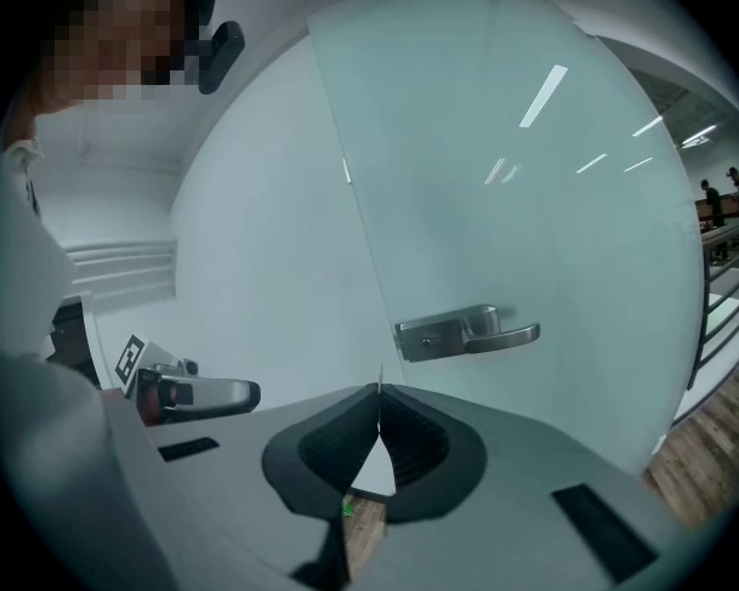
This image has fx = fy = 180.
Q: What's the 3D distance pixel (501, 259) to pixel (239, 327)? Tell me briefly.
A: The actual distance between pixel (501, 259) and pixel (239, 327) is close to 27.5 inches.
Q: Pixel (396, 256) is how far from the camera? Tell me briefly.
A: The camera sees pixel (396, 256) at a depth of 12.0 inches.
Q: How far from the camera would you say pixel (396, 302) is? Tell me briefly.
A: Pixel (396, 302) sits 12.4 inches from the camera.
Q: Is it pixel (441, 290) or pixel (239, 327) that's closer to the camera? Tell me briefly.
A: Between pixel (441, 290) and pixel (239, 327), the one closer to the camera is pixel (441, 290).
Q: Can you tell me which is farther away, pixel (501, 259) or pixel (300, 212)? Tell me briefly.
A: Between pixel (300, 212) and pixel (501, 259), the one that lies farther from the camera is pixel (300, 212).
